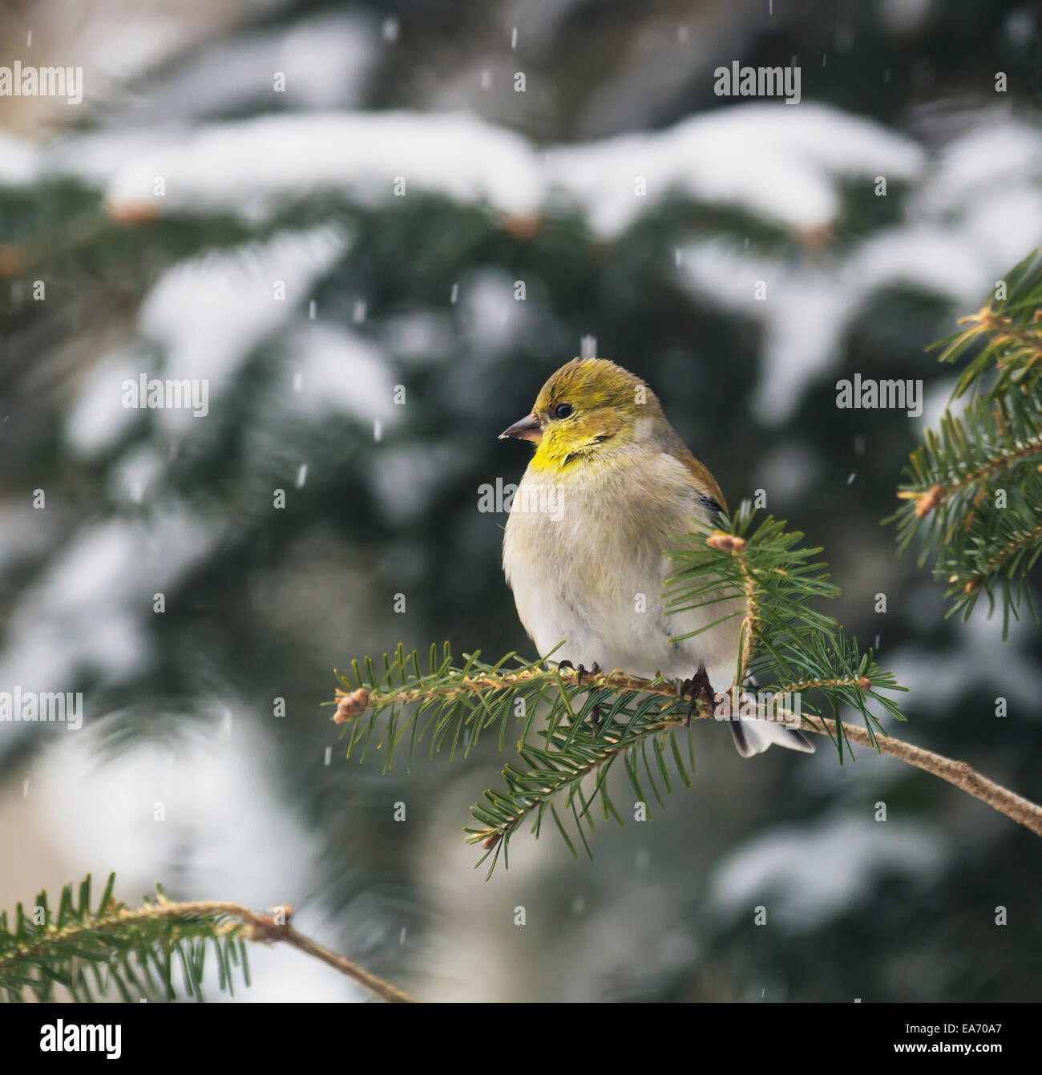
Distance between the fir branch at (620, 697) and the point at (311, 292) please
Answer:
19.3 centimetres.
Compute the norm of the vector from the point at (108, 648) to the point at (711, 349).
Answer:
21.7 centimetres.
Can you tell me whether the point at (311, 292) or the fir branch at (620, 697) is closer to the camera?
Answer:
The fir branch at (620, 697).
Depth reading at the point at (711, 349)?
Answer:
51.2 centimetres.
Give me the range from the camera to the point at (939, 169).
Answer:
52.3 centimetres.
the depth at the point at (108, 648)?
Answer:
47.7 centimetres.
